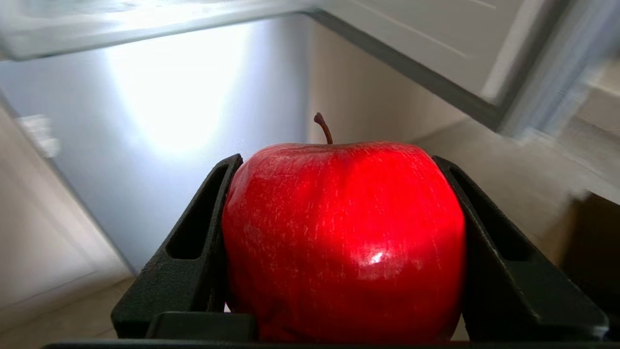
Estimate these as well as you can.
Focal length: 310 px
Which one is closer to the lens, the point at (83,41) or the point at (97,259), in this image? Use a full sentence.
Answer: Of the point at (83,41) and the point at (97,259), nearest the camera position is the point at (83,41).
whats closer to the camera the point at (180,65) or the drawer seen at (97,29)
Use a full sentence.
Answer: Weighing the point at (180,65) against the drawer seen at (97,29) for camera distance, the nearer is the drawer seen at (97,29).
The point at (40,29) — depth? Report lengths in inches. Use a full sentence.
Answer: The distance between the lens and the point at (40,29) is 14.7 in.
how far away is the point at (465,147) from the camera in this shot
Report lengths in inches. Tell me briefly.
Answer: The camera depth at the point at (465,147) is 63.7 in.
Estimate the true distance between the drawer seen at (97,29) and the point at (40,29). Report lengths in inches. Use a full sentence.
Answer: The actual distance between the drawer seen at (97,29) and the point at (40,29) is close to 2.3 in.
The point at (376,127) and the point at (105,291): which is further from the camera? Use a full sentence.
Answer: Out of the point at (376,127) and the point at (105,291), the one further from the camera is the point at (376,127).
